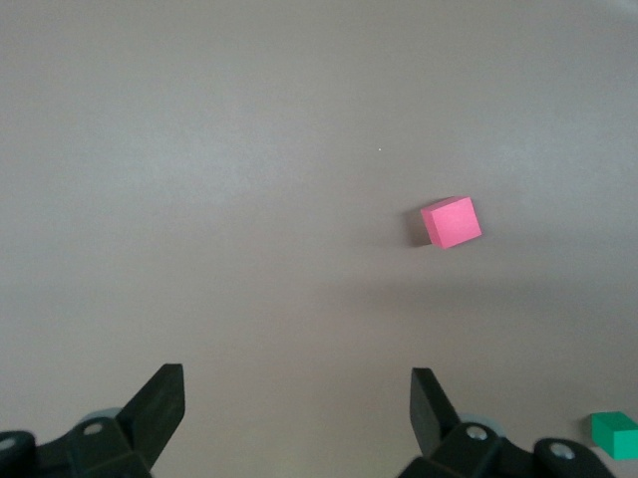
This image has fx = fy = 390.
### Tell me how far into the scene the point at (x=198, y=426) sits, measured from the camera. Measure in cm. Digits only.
66.5

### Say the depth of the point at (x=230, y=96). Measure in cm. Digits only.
59.4

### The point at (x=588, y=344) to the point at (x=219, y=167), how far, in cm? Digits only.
67.2

